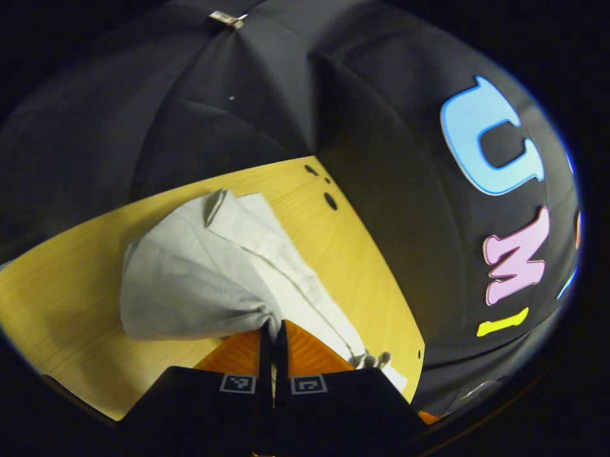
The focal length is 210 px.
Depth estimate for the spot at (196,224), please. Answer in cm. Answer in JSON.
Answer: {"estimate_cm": 15.0}
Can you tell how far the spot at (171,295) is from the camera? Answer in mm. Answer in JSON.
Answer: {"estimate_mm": 102}
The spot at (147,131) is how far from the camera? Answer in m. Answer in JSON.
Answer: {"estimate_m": 0.304}
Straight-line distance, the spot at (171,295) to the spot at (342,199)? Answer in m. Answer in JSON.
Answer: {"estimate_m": 0.546}
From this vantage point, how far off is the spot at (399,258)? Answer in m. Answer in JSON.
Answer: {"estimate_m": 0.614}
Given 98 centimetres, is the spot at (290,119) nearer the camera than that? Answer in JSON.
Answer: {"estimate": true}
